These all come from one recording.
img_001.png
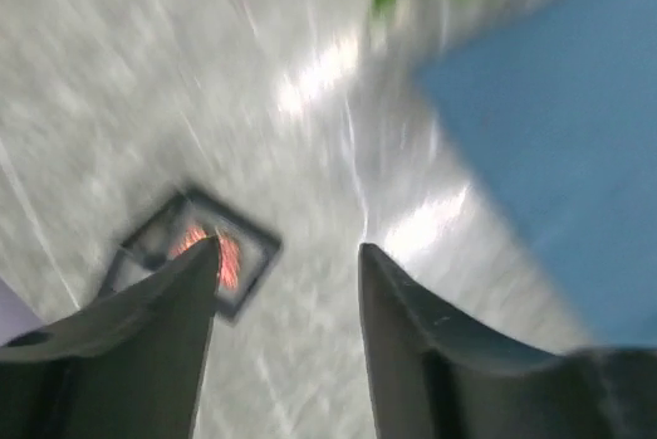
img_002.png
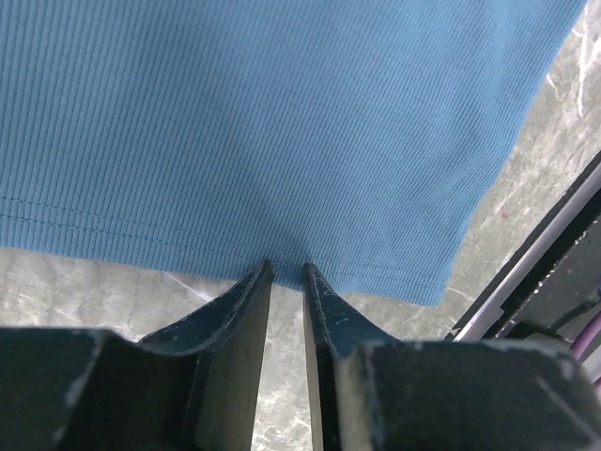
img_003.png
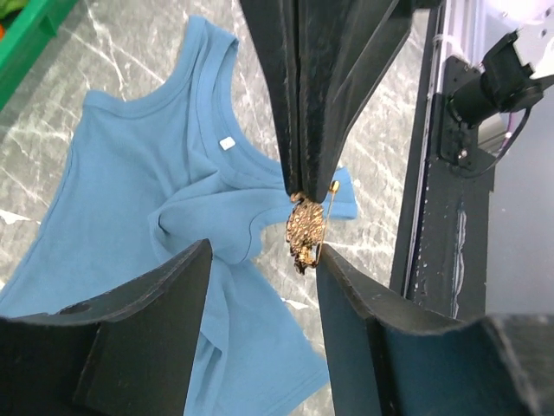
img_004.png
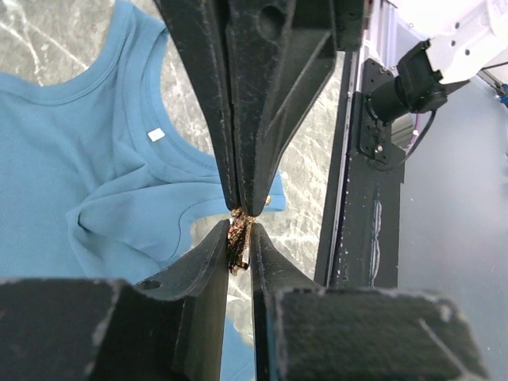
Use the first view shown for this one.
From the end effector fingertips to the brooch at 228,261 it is 18 centimetres.
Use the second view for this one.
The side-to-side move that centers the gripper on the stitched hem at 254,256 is 1 centimetre to the left.
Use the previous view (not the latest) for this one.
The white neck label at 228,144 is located 27 centimetres from the end effector's fingertips.
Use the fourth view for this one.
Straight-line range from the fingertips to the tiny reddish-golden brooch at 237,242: 2 centimetres.
